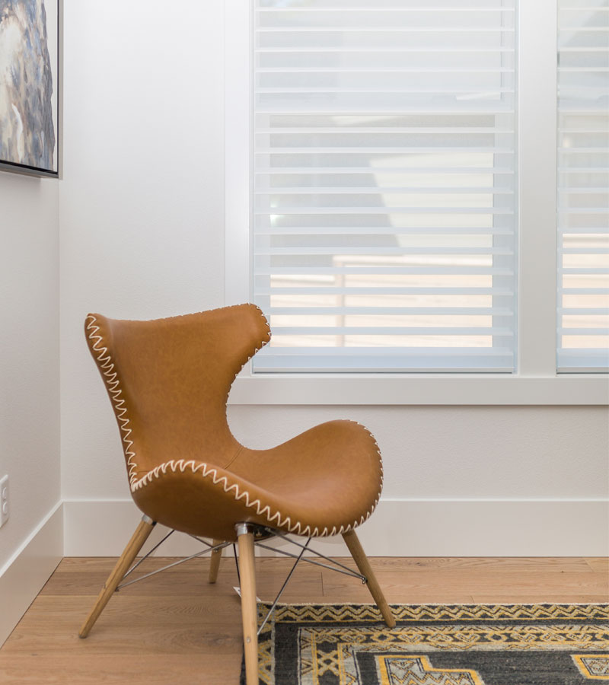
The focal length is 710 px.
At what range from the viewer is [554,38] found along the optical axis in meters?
2.24

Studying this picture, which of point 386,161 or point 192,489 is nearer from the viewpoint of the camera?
point 192,489

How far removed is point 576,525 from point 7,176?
2020mm

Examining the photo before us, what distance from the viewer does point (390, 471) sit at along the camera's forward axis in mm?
2342

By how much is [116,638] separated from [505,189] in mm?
1754

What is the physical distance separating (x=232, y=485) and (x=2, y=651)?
0.81m

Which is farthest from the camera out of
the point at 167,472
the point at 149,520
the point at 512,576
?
the point at 512,576

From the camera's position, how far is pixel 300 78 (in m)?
2.29

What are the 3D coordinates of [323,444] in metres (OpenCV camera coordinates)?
(0.05, 0.28, 1.92)

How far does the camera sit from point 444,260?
2.33m

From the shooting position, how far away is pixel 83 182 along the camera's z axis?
2.27 meters

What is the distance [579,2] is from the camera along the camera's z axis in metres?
2.27

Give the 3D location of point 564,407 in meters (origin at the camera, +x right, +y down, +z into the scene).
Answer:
(0.85, 0.21, 2.33)

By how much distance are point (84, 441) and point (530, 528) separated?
4.90ft

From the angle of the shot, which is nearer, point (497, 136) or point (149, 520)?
point (149, 520)

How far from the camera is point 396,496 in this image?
7.71ft

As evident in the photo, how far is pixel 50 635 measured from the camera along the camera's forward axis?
6.01ft

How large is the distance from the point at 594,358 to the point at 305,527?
1311 millimetres

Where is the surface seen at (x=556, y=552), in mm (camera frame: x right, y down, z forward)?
(827, 690, 2340)

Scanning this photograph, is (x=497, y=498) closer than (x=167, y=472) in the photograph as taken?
No

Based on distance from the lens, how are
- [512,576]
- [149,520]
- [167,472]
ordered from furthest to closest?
[512,576] > [149,520] > [167,472]

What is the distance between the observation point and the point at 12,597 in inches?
73.2

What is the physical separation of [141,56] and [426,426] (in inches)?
58.8
